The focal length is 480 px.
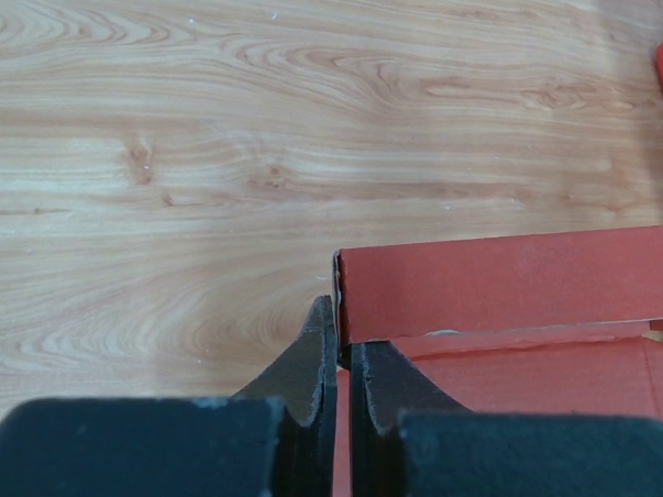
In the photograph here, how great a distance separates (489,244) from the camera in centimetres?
11.1

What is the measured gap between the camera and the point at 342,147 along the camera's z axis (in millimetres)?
374

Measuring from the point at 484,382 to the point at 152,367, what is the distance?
0.696 feet

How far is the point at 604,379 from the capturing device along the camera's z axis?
175 mm

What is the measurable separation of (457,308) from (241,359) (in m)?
0.239

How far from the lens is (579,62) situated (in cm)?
47.9

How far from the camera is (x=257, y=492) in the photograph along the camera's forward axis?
0.098 feet

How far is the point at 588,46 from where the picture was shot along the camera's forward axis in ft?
1.604

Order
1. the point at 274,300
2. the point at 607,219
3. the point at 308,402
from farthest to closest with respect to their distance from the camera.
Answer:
the point at 607,219 → the point at 274,300 → the point at 308,402

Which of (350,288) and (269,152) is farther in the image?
(269,152)

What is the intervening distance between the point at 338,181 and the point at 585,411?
24.2 centimetres

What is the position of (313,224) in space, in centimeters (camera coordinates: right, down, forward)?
(-1.3, -1.7, 35.4)

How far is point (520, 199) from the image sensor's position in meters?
0.420

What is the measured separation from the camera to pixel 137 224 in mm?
315

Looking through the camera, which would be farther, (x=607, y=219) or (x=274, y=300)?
(x=607, y=219)

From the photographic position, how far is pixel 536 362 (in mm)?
178

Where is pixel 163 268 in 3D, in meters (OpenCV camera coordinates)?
(-0.110, 0.013, 0.315)

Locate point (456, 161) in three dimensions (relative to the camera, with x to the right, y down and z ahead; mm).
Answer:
(108, -75, 406)

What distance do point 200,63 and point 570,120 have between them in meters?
0.348

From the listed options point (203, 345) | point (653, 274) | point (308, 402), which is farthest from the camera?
point (203, 345)

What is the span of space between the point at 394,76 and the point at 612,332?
292 millimetres

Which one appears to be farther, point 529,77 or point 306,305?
point 529,77

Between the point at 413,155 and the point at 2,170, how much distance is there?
28.8 centimetres
